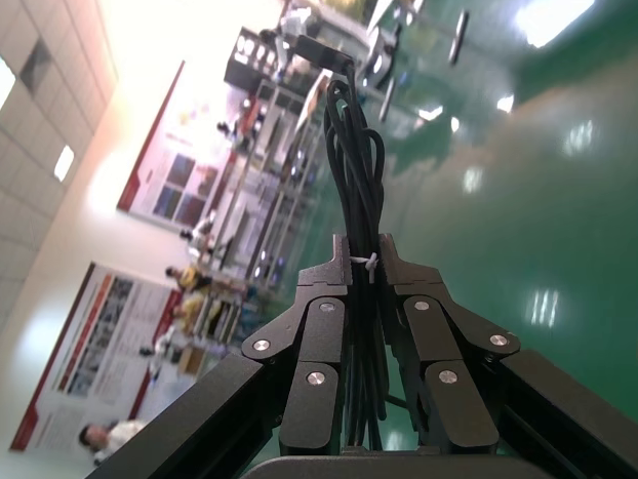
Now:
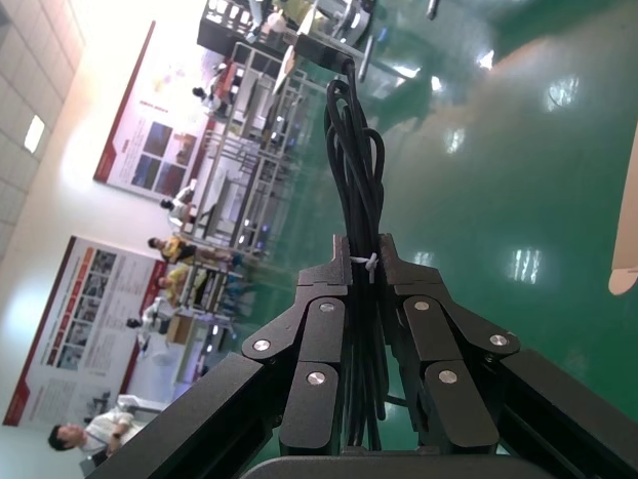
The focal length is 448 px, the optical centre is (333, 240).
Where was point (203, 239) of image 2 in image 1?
[219, 271]
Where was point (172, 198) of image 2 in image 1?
[192, 228]
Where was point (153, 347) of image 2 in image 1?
[164, 376]
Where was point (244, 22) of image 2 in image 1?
[270, 62]
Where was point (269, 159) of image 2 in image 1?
[288, 194]
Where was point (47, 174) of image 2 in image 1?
[73, 202]
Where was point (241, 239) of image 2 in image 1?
[257, 272]
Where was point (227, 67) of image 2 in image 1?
[251, 104]
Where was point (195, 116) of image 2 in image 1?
[218, 149]
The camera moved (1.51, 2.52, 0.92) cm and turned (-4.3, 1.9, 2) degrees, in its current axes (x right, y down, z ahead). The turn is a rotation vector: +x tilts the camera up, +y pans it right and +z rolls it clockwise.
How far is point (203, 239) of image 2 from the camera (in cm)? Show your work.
Same point in image 1: (219, 271)
Lens distortion: small
Without the rotation = (219, 271) rotated by (4.3, -1.9, -2) degrees = (204, 242)
Disparity in y = 242 − 239 = 3 px, too small to triangulate
Depth by eye ≈ 502.3 cm
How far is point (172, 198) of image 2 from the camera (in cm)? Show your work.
Same point in image 1: (192, 228)
Lens distortion: small
Without the rotation = (192, 228) rotated by (4.3, -1.9, -2) degrees = (174, 199)
Disparity in x = 174 − 172 = 2 px, too small to triangulate
Depth by eye ≈ 530.1 cm
